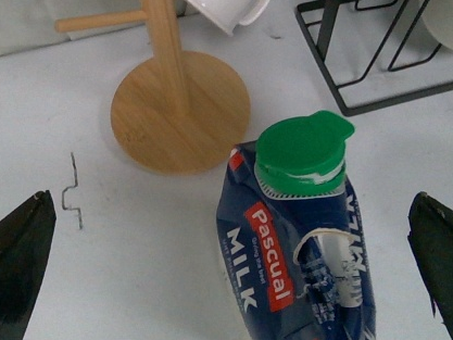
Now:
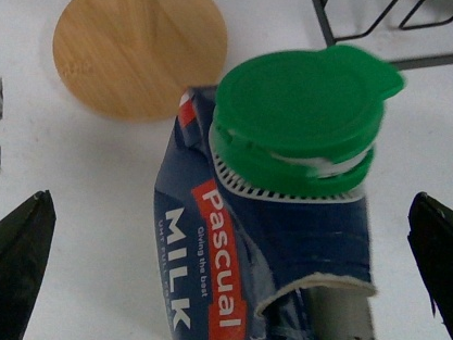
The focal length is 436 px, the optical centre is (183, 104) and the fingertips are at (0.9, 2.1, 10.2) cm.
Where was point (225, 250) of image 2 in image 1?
[273, 249]
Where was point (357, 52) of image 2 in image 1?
[328, 114]
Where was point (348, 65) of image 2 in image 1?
[323, 122]
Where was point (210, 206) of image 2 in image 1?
[258, 222]
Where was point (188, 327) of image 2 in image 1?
[255, 306]
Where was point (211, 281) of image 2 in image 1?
[266, 272]
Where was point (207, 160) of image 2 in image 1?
[253, 189]
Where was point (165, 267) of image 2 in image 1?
[232, 271]
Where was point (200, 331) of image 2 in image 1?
[264, 306]
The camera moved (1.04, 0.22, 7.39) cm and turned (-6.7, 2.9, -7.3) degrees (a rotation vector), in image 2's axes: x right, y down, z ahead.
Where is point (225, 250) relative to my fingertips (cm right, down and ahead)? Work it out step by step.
In image 1: (273, 249)
Lens distortion: small
Without the rotation = (273, 249) rotated by (6.7, -2.9, 7.3) degrees = (233, 202)
Disparity in y = 202 - 250 = -48 px
Pixels from centre = 202 - 104 = 98 px
Depth = (focal length × move down - pixels from centre × move ahead) / disparity = (436 × 0.22 - 98 × 7.39) / (-48) = (95.92 - 724.22) / (-48) = -628.3 / (-48) = 13.1 cm
Right of the camera = (x - centre x) × depth / focal length = (225 - 183) × 13.1 / 436 = 1.3 cm
Down from the camera = (y - centre y) × depth / focal length = (250 - 104) × 13.1 / 436 = 4.4 cm
From the fingertips = (right, down, depth) - fingertips = (1.3, 4.4, 13.1) - (0.9, 2.1, 10.2) = (0.4, 2.3, 2.9) cm
Would closing now pinch that exact spot? no
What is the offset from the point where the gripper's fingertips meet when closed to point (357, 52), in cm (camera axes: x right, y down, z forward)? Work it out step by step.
In image 1: (328, 114)
Lens distortion: small
Without the rotation = (328, 114) rotated by (6.7, -2.9, 7.3) degrees = (305, 80)
Disparity in x = 305 - 357 = -52 px
Pixels from centre = 305 - 183 = 122 px
Depth = (focal length × move right - pixels from centre × move ahead) / disparity = (436 × 1.04 - 122 × 7.39) / (-52) = (453.44 - 901.58) / (-52) = -448.14 / (-52) = 8.6 cm
Right of the camera = (x - centre x) × depth / focal length = (357 - 183) × 8.6 / 436 = 3.4 cm
Down from the camera = (y - centre y) × depth / focal length = (52 - 104) × 8.6 / 436 = -1.0 cm
From the fingertips = (right, down, depth) - fingertips = (3.4, -1.0, 8.6) - (0.9, 2.1, 10.2) = (2.5, -3.1, -1.6) cm
Would closing now pinch that exact spot? no
